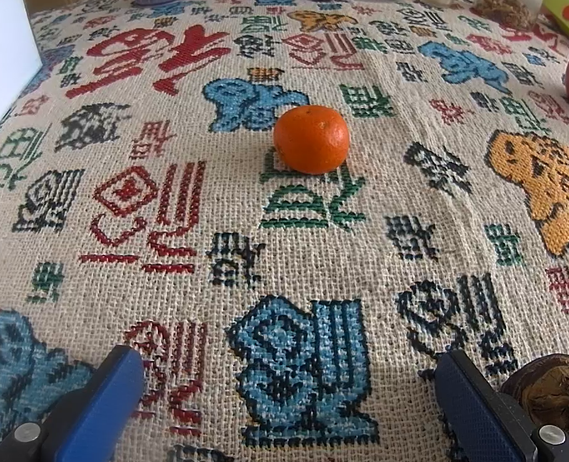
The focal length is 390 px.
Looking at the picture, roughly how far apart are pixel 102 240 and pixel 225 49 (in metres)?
0.176

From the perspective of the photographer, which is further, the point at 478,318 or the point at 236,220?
the point at 236,220

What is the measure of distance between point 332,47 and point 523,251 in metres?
0.193

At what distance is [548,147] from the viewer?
19.3cm

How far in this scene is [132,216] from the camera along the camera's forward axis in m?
0.153

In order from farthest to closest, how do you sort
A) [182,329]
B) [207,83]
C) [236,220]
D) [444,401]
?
1. [207,83]
2. [236,220]
3. [182,329]
4. [444,401]

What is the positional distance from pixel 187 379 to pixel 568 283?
0.510ft

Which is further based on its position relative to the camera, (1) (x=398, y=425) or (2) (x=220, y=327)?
(2) (x=220, y=327)

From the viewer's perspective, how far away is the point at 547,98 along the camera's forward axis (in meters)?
0.234

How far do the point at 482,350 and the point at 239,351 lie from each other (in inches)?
3.23

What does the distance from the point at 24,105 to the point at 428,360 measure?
0.290 metres

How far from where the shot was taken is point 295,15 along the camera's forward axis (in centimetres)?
30.7

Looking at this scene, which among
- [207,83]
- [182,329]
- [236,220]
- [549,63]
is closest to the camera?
[182,329]

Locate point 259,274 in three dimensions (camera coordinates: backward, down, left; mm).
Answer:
(-136, 15, 9)

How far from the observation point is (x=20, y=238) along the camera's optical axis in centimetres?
14.5

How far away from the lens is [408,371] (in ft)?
0.367

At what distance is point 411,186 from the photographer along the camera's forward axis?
0.165 metres

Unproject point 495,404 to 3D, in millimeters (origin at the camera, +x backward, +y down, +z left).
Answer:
(-75, 41, -51)

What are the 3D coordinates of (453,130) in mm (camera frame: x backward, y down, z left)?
(-194, -57, -93)

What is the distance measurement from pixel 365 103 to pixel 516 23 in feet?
1.017

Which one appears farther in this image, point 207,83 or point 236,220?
point 207,83

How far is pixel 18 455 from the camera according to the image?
5.5cm

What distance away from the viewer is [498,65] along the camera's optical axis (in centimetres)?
26.2
